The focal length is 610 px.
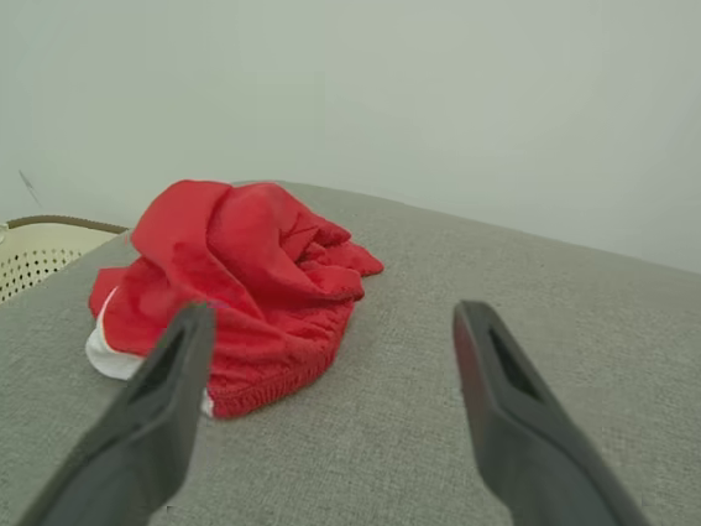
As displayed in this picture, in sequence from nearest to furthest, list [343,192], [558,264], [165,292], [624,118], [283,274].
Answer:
1. [165,292]
2. [283,274]
3. [558,264]
4. [343,192]
5. [624,118]

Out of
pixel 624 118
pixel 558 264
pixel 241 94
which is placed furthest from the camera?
pixel 241 94

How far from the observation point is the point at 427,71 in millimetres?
625

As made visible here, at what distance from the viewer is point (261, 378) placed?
0.256m

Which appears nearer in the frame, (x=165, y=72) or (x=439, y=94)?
(x=439, y=94)

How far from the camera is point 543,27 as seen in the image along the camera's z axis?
1.909 feet

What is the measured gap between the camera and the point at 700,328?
374 mm

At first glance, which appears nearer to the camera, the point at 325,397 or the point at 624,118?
the point at 325,397

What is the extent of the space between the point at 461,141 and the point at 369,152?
0.102 m

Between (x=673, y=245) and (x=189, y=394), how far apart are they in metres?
0.642

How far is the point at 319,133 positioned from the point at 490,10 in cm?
21.7

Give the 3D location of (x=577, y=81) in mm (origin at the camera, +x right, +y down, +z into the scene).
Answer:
(220, -177, 591)

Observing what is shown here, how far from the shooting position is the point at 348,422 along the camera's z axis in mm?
271

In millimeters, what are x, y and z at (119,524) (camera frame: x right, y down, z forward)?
(-27, 31, 69)

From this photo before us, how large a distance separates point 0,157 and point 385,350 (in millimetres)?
736

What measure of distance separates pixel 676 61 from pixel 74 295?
0.551 meters

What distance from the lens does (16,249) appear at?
32.10 inches

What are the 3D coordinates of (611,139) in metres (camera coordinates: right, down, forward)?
(0.256, -0.122, 0.602)

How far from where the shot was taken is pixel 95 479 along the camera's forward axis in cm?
7.0

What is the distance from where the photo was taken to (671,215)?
2.013 feet

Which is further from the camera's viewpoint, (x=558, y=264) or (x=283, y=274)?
(x=558, y=264)

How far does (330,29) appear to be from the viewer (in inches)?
25.01

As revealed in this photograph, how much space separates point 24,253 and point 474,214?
611 millimetres
